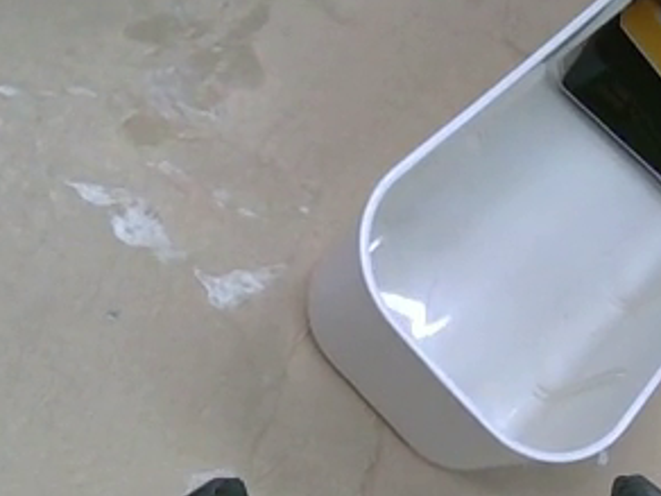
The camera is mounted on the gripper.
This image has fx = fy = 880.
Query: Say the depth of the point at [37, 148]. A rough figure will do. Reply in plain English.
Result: I'd estimate 31 cm.
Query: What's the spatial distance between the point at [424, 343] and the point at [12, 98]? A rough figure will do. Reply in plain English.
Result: Estimated: 16 cm.
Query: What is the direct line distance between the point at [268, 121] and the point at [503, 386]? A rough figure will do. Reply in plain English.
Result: The distance is about 13 cm.
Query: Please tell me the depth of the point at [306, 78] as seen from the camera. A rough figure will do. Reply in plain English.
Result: Estimated at 35 cm.
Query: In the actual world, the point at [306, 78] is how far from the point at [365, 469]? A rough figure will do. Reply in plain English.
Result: Looks like 15 cm.
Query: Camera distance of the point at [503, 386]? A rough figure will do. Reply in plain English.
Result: 33 cm or so.
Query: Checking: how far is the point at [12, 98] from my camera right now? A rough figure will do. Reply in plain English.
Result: It's roughly 32 cm from the lens.
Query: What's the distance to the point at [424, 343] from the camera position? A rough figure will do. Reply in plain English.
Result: I'd say 33 cm.
